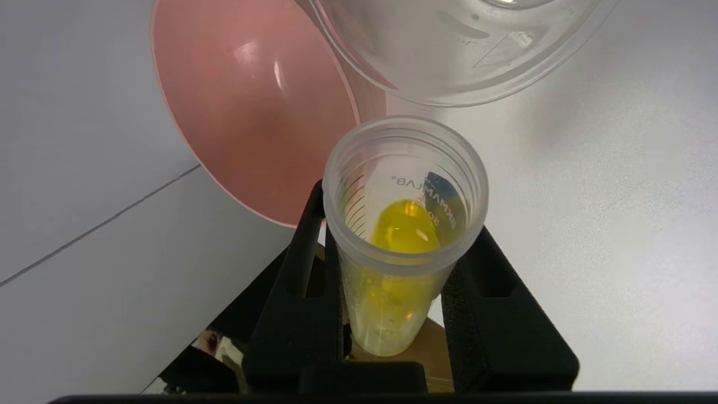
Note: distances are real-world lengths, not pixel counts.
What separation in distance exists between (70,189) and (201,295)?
1.115ft

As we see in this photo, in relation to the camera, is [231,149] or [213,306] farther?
[213,306]

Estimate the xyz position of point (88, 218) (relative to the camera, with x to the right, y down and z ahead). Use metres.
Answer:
(-0.234, 0.017, 0.314)

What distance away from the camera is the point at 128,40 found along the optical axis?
0.262m

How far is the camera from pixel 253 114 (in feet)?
0.875

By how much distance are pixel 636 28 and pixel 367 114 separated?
0.123 m

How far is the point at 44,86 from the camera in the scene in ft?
0.759

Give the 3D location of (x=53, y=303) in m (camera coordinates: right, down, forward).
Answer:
(-0.277, 0.096, 0.328)

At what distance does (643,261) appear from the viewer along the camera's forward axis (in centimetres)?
20.8

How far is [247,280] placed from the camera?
73.0cm

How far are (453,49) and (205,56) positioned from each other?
15.6 cm

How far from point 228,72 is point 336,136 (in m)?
0.086

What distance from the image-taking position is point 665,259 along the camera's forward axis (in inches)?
7.91

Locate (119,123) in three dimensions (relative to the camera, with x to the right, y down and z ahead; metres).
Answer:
(-0.192, -0.062, 0.292)

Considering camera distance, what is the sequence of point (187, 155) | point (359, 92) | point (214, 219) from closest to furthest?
point (359, 92)
point (187, 155)
point (214, 219)

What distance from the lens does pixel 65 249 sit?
1.018 ft

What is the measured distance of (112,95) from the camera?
27.4 centimetres

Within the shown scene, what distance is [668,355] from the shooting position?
0.232 meters

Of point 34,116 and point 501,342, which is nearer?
point 501,342

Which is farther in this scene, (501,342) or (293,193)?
(293,193)

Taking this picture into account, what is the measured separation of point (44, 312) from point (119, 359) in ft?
0.598

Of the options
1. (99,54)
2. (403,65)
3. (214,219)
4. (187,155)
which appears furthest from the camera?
(214,219)

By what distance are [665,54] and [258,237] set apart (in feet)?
2.027
